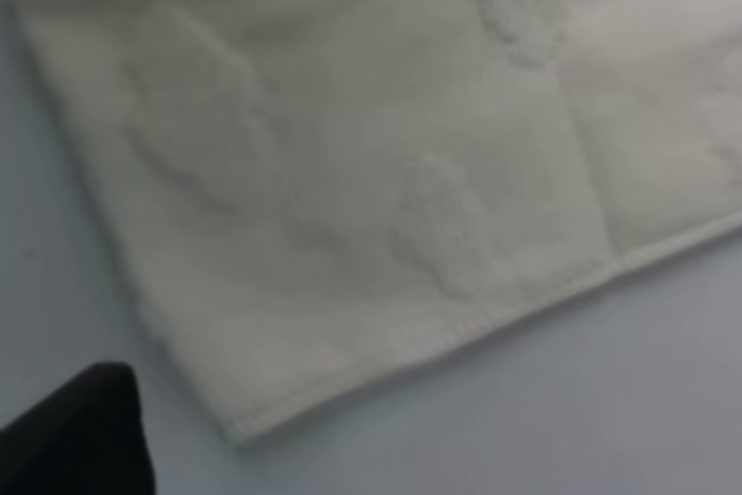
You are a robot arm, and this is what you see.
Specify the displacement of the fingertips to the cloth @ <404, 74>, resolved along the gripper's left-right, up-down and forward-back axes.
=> Should be 1.4 cm left, 0.5 cm up and 12.0 cm forward.
